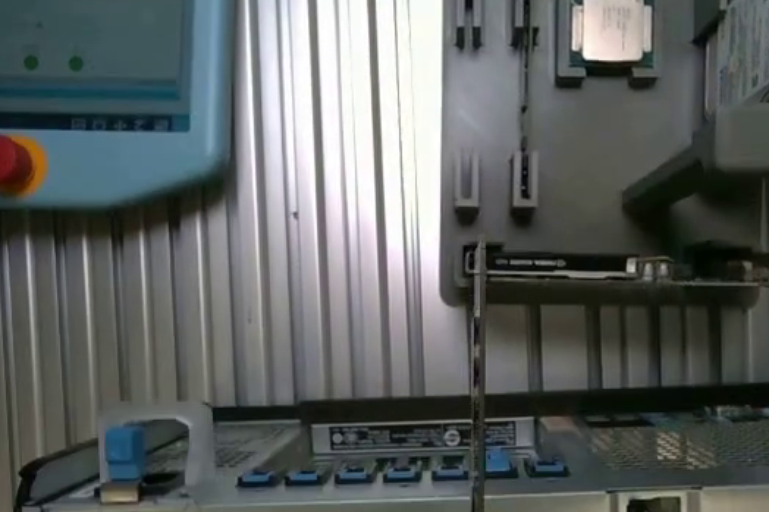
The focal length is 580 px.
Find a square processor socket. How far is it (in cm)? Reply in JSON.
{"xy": [612, 24], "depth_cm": 35.8}
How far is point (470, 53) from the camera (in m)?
0.375
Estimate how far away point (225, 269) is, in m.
0.388
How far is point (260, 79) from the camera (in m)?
0.385
